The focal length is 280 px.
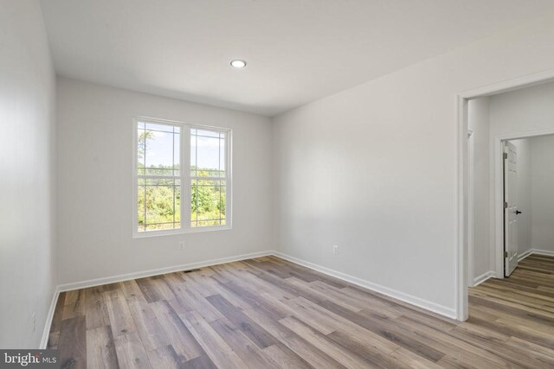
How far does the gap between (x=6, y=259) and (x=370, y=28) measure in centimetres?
285

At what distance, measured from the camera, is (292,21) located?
2.27 metres

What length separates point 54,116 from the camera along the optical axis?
3055mm

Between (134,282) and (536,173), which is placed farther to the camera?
(536,173)

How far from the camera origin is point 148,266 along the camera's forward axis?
4008mm

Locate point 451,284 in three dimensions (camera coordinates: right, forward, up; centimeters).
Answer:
(172, 273, -99)

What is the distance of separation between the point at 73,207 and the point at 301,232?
3.23 metres

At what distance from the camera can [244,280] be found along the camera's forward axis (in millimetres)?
3818

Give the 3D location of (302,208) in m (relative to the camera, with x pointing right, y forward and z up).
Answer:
(0.43, 4.62, -0.40)

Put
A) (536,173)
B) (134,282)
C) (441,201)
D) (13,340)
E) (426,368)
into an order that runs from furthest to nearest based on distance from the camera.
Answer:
(536,173) → (134,282) → (441,201) → (426,368) → (13,340)

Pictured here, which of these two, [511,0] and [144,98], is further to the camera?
[144,98]

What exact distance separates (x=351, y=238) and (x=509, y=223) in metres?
2.34

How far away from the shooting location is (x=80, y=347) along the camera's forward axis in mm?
2207

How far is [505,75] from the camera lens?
2391 mm

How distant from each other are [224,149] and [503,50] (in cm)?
385

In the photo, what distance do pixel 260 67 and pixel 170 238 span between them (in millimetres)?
2796

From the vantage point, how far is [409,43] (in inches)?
102

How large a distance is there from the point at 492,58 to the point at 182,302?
3899 mm

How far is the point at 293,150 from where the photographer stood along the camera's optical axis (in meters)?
4.79

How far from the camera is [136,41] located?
2.58m

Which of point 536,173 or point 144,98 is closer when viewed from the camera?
point 144,98

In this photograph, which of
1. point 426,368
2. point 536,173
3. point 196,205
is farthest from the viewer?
point 536,173

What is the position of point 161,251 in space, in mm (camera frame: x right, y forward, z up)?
(-1722, 4129, -1006)
